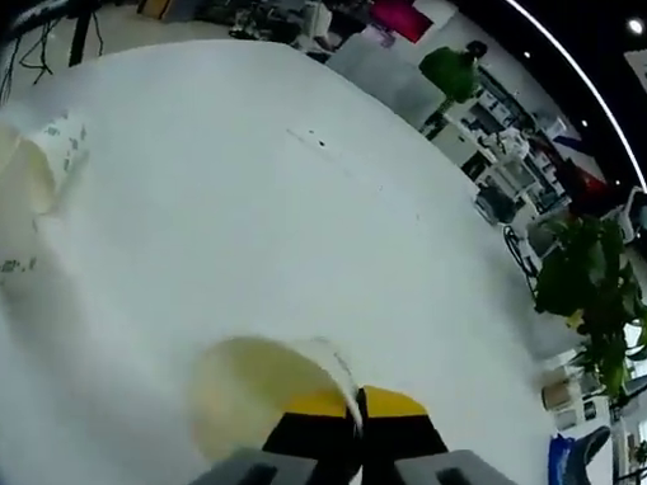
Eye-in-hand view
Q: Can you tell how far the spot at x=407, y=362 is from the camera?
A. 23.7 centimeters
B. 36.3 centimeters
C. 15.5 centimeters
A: A
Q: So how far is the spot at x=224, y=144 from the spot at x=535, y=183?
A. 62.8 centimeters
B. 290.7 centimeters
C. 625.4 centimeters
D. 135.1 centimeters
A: B
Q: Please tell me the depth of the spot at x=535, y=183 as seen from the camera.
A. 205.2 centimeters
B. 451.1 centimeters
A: A
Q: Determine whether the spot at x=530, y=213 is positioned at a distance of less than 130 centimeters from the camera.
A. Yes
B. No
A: B
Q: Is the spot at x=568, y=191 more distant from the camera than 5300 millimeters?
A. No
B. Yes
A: A
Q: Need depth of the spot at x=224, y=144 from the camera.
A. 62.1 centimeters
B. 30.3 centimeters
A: B
